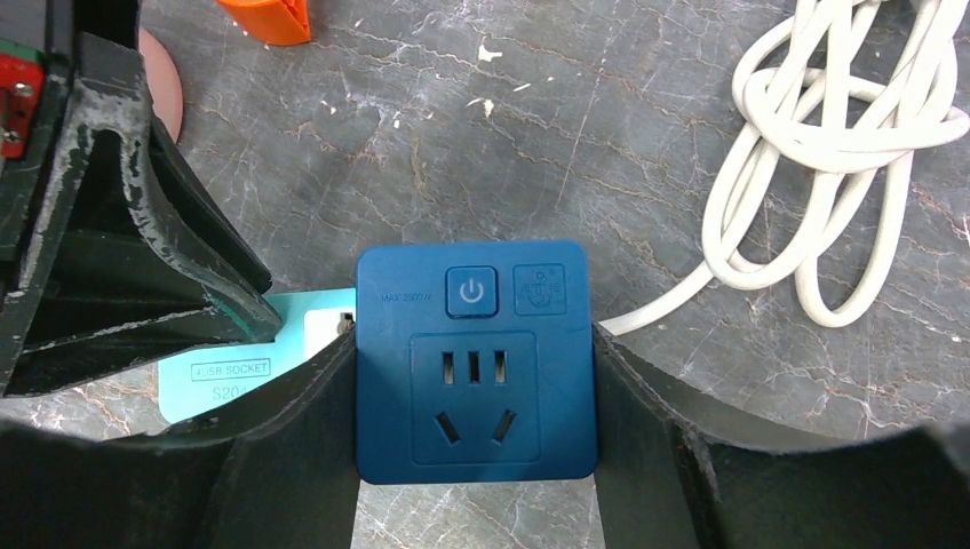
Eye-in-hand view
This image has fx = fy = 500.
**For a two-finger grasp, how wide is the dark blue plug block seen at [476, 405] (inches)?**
Looks like 2.2 in.

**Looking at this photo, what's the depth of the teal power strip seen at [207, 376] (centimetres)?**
Approximately 19.0 cm.

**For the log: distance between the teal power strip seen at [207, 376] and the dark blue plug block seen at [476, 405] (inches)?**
Somewhere around 5.0 in.

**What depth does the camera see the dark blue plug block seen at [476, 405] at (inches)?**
4.7 in from the camera.

